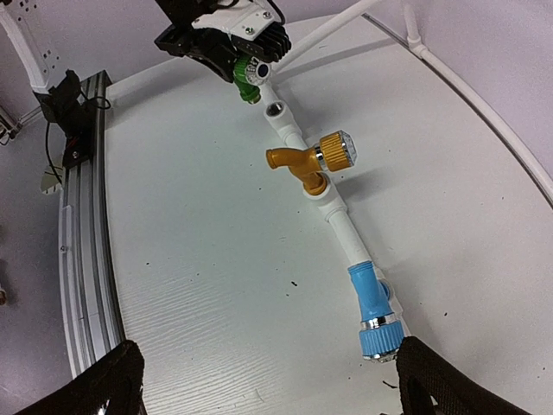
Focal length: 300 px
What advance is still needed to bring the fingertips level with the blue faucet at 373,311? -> 9.8 centimetres forward.
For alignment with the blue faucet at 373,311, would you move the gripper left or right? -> Confirmed: right.
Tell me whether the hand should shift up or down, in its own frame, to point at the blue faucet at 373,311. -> It's down.
